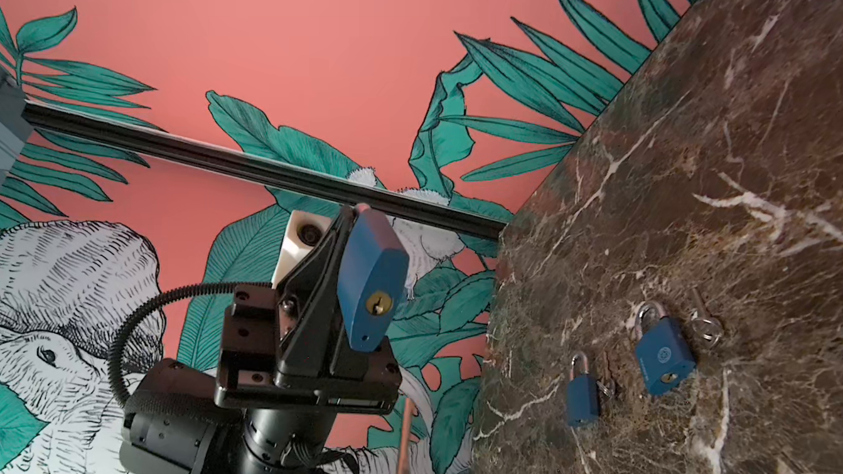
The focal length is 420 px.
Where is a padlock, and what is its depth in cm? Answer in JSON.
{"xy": [663, 352], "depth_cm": 27.9}
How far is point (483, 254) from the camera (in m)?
0.840
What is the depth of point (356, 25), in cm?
50.3
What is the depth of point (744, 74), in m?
0.279
